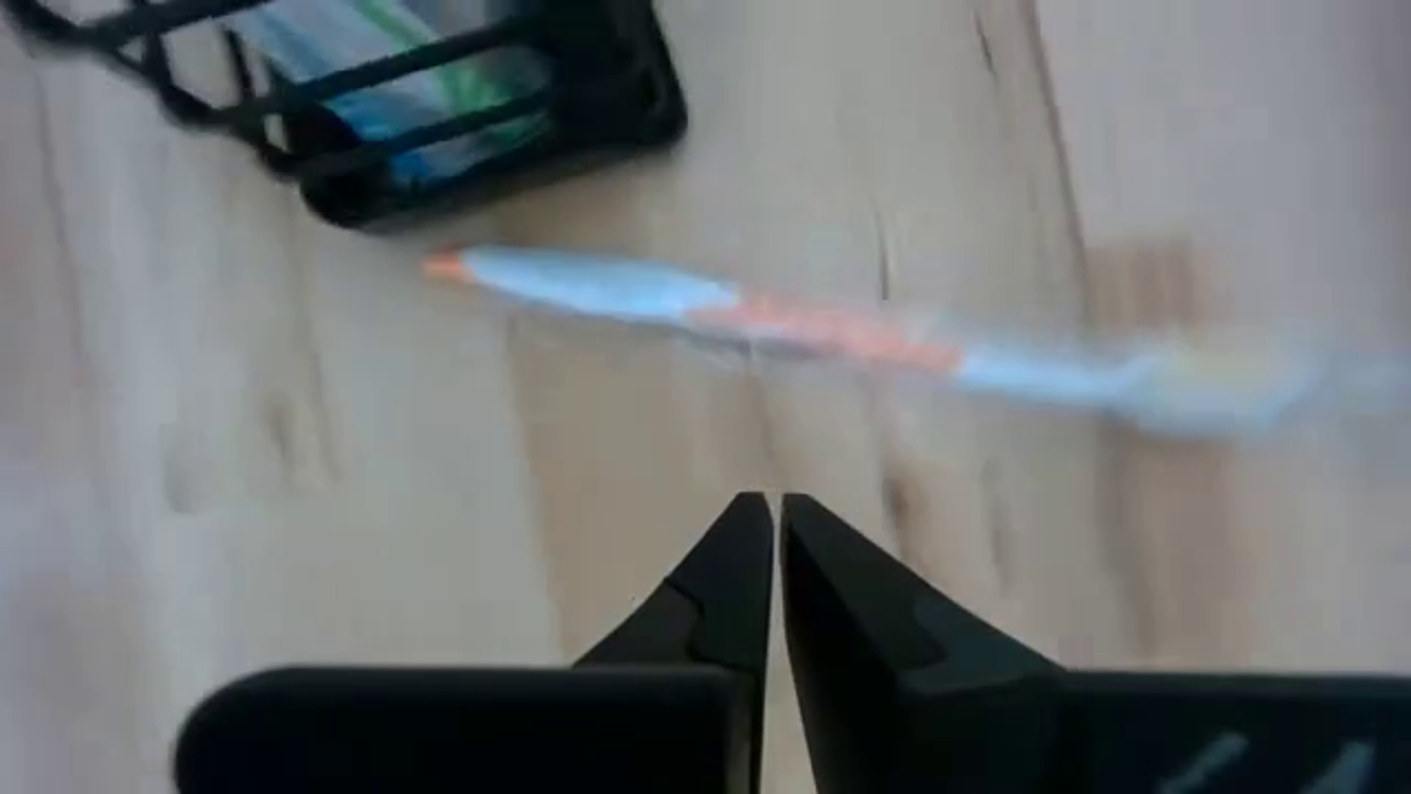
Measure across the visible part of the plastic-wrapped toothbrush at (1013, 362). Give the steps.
Real span ≈ 18.3 cm
Edge pixels: (481, 288), (1306, 403)
Span in the image = √((1306 − 481)² + (403 − 288)²) = 833 px
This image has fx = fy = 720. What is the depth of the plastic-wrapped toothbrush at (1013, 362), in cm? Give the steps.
Distance from the camera = focal length × real span ÷ span in the image = 720 × 18.3 ÷ 833 = 15.8 cm
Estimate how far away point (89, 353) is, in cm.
16.4
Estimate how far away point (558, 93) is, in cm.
13.9
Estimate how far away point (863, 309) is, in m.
0.158
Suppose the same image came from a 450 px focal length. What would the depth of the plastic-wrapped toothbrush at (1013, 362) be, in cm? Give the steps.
Distance from the camera = focal length × real span ÷ span in the image = 450 × 18.3 ÷ 833 = 9.9 cm
